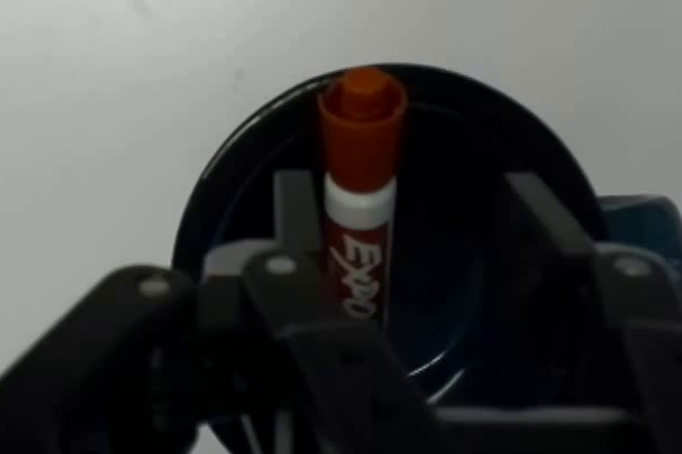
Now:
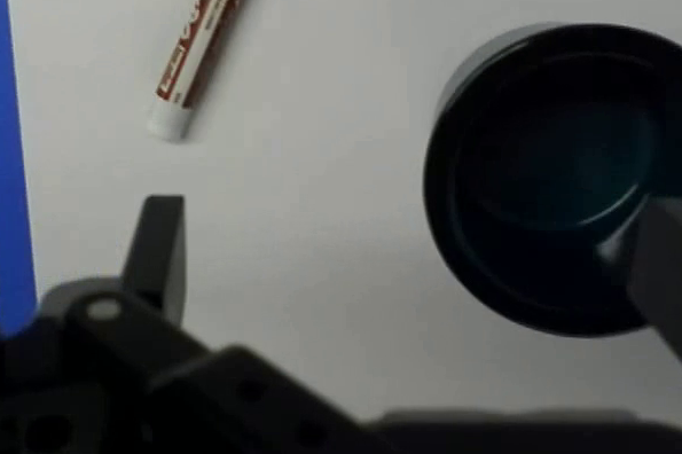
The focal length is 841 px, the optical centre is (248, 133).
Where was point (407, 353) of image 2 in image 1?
out of view
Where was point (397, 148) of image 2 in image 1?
hidden
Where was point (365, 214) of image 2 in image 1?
hidden
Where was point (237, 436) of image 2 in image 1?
on the gripper
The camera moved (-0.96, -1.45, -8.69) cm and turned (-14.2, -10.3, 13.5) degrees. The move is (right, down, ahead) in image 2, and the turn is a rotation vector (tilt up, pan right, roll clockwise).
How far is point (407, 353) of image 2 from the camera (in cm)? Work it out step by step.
Match in image 1: out of view, so can't triangulate
Depth by eye ≈ 38.6 cm
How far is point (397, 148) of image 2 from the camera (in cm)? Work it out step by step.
Match in image 1: hidden, so can't triangulate
Depth by eye ≈ 36.9 cm
